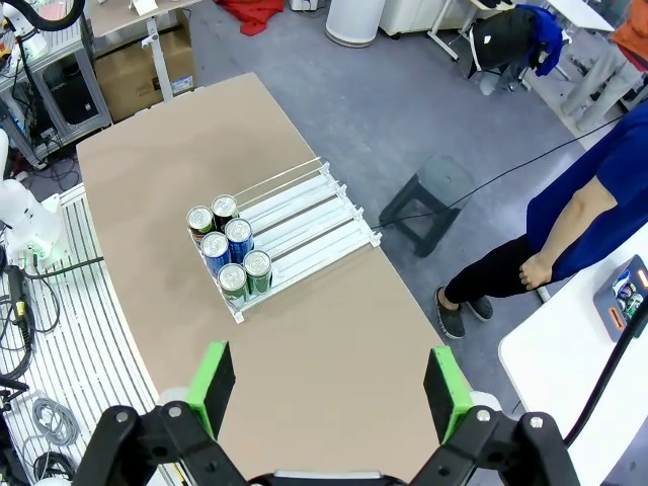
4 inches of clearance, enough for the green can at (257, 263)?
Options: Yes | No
Yes
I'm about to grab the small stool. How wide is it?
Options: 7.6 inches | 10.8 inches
10.8 inches
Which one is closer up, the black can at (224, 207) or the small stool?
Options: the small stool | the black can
the black can
